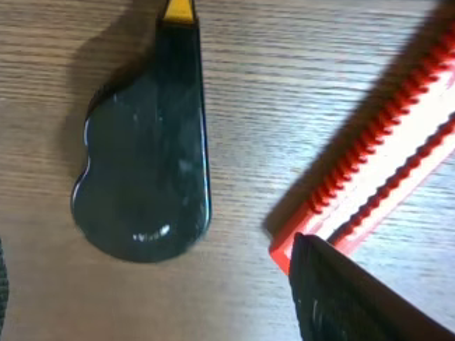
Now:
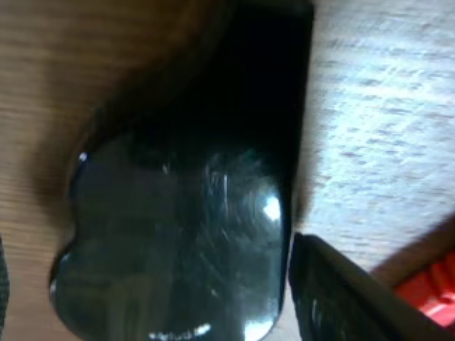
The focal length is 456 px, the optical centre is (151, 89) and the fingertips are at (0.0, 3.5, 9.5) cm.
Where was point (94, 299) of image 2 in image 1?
[99, 208]
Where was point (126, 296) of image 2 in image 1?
[117, 206]
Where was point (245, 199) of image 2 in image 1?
[179, 135]
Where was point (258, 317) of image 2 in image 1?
[197, 221]
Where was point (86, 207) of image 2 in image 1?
[93, 146]
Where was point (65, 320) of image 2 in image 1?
[82, 228]
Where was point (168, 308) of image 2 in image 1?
[142, 213]
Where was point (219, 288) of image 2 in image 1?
[170, 198]
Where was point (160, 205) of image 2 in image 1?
[134, 143]
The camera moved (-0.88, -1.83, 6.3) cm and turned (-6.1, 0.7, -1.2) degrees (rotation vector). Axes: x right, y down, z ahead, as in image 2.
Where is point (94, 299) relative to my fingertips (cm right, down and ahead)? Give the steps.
Match in image 1: (99, 208)
Lens distortion: small
Without the rotation = (99, 208) rotated by (6.1, -0.7, 1.2) degrees = (93, 156)
Shift in y = 156 - 299 = -143 px
Pixels from centre = 156 - 89 = 67 px
Depth = (focal length · move down - pixels from centre · move ahead) / shift = (456 · (-1.83) - 67 · 6.3) / (-143) = (-834.48 - 422.1) / (-143) = -1256.58 / (-143) = 8.8 cm
Right of the camera = (x - centre x) · depth / focal length = (94 - 151) · 8.8 / 456 = -1.1 cm
Down from the camera = (y - centre y) · depth / focal length = (299 - 89) · 8.8 / 456 = 4.1 cm
From the fingertips = (right, down, depth) - fingertips = (-1.1, 4.1, 8.8) - (0.0, 3.5, 9.5) = (-1.1, 0.6, -0.7) cm
Is that point where the fingertips would close? yes
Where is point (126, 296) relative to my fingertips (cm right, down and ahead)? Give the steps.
Match in image 1: (117, 206)
Lens distortion: small
Without the rotation = (117, 206) rotated by (6.1, -0.7, 1.2) degrees = (110, 155)
Shift in y = 155 - 296 = -141 px
Pixels from centre = 155 - 89 = 66 px
Depth = (focal length · move down - pixels from centre · move ahead) / shift = (456 · (-1.83) - 66 · 6.3) / (-141) = (-834.48 - 415.8) / (-141) = -1250.28 / (-141) = 8.9 cm
Right of the camera = (x - centre x) · depth / focal length = (126 - 151) · 8.9 / 456 = -0.5 cm
Down from the camera = (y - centre y) · depth / focal length = (296 - 89) · 8.9 / 456 = 4.0 cm
From the fingertips = (right, down, depth) - fingertips = (-0.5, 4.0, 8.9) - (0.0, 3.5, 9.5) = (-0.5, 0.5, -0.6) cm
Is that point where the fingertips would close? yes
